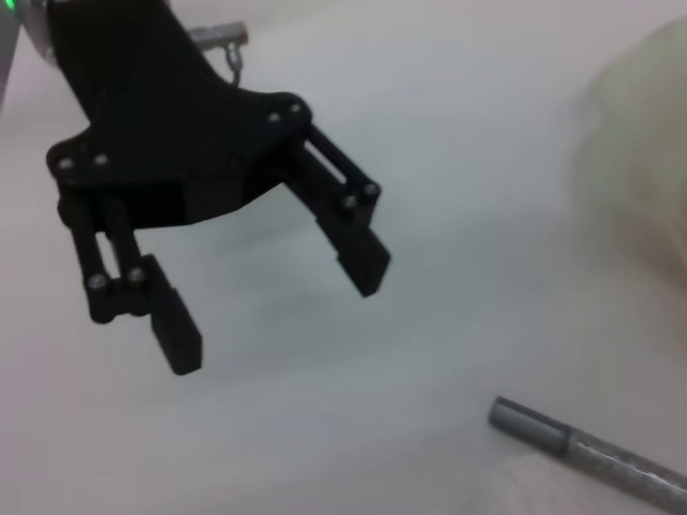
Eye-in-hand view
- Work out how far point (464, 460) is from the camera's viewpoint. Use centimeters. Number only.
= 28.4
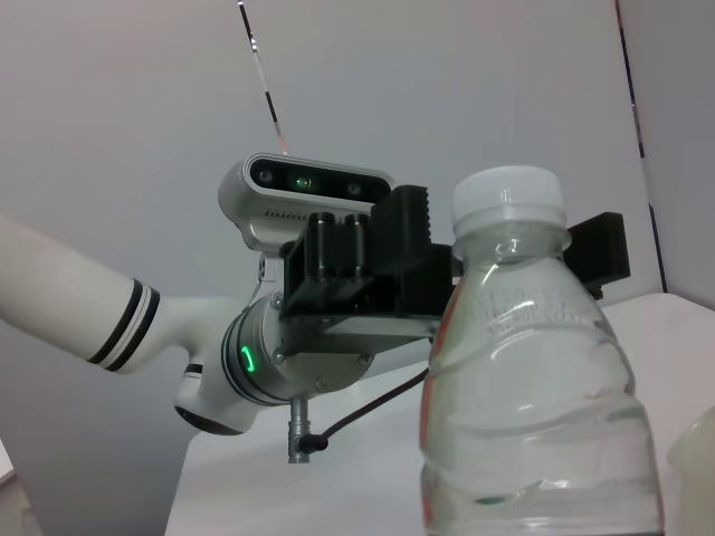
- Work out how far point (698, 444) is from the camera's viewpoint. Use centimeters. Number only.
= 43.9
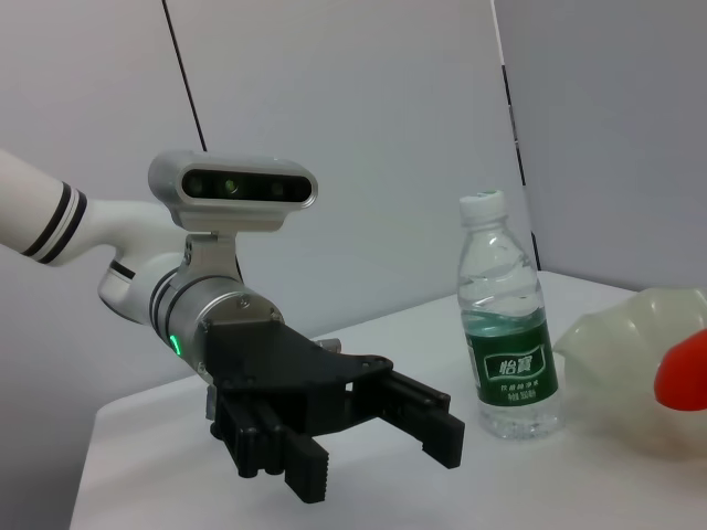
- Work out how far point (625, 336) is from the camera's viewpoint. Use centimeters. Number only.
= 53.3
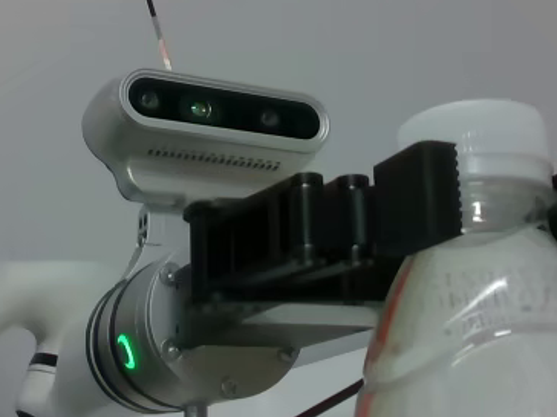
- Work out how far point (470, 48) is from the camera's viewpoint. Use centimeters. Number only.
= 77.4
